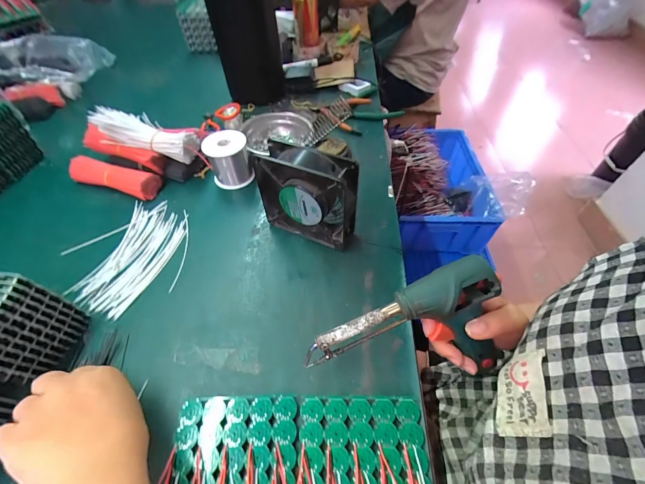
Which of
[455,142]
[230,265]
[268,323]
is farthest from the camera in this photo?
[455,142]

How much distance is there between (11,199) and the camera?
0.480 m

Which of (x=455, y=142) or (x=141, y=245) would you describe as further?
(x=455, y=142)

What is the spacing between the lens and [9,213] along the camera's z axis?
462 mm

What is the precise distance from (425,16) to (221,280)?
0.990 meters

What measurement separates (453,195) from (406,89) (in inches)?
17.18

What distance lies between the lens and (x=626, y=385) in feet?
0.538

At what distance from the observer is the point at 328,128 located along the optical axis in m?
0.463

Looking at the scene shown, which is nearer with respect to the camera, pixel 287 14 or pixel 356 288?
pixel 356 288

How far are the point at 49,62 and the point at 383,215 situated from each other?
82.1cm

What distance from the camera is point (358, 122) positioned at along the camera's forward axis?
0.581m

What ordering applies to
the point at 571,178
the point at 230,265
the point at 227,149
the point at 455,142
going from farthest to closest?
the point at 571,178
the point at 455,142
the point at 227,149
the point at 230,265

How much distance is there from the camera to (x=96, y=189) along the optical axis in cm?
48.7

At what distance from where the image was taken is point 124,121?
465mm

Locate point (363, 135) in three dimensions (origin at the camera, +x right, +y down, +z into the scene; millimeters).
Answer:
(78, -204, 562)

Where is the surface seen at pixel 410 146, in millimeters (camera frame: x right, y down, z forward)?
(330, -359, 1105)

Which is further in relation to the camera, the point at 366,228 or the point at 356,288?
the point at 366,228

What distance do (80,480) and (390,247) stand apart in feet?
1.129

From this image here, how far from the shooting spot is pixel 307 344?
312 millimetres

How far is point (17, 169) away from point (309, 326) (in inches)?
23.00

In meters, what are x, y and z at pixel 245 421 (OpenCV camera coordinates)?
(-0.070, 0.163, 0.266)

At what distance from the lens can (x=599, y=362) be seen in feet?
0.593

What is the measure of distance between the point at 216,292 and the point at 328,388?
6.83 inches
